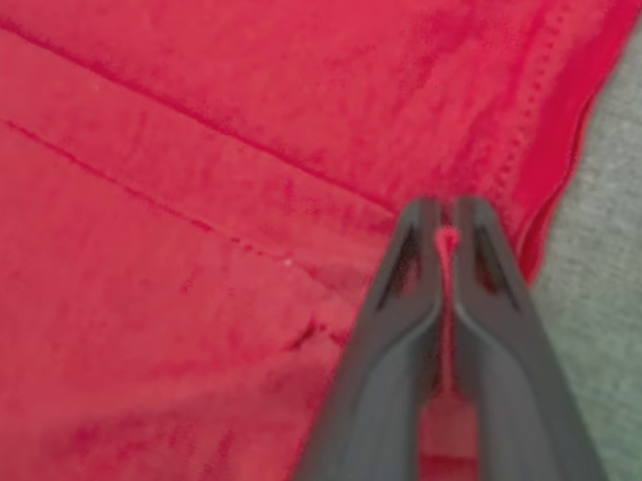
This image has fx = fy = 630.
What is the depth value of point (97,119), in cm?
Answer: Roughly 11.6 cm from the viewpoint.
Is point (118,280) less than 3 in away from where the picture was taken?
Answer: No
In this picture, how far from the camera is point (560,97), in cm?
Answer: 9.6 cm, roughly.
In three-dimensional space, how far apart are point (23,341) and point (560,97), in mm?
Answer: Best guess: 97 mm.
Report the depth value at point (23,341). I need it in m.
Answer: I'd say 0.113 m.
